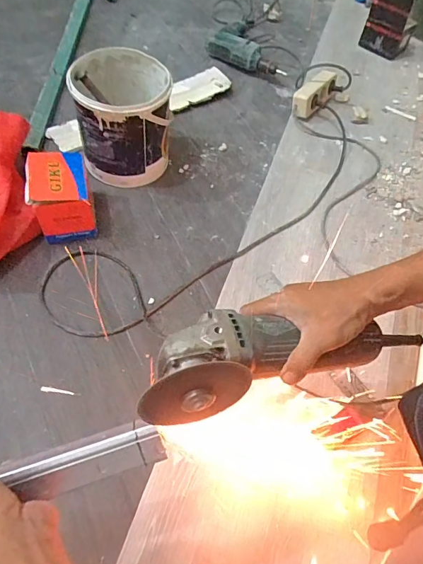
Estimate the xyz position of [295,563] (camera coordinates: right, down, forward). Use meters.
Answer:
(0.105, 0.352, 0.520)

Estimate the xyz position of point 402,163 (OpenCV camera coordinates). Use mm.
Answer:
(442, -273, 947)

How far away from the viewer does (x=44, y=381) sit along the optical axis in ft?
2.088

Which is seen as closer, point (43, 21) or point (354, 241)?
point (354, 241)

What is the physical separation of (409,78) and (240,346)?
3.720 ft

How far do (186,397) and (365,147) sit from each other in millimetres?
853

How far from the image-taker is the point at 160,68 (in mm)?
775

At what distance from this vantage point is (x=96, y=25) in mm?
1136

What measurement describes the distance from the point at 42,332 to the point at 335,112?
0.832m

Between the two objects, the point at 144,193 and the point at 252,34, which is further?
the point at 252,34

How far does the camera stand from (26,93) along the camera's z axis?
1018 millimetres

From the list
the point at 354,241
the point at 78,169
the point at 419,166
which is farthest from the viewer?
the point at 419,166

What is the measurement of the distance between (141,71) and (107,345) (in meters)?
0.541

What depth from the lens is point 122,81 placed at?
82.6cm

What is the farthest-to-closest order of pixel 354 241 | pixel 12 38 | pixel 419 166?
pixel 12 38, pixel 419 166, pixel 354 241

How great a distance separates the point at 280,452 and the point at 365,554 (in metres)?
0.153

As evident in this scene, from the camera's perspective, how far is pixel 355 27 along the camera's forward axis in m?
1.271

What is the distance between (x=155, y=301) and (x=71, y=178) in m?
0.259

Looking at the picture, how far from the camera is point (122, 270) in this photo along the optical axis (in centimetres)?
74.2

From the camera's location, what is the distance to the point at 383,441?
573mm

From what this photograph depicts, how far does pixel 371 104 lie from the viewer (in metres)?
1.066

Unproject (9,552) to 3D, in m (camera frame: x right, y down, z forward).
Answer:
(-0.133, 0.177, 0.275)

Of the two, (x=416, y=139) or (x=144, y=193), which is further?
(x=416, y=139)
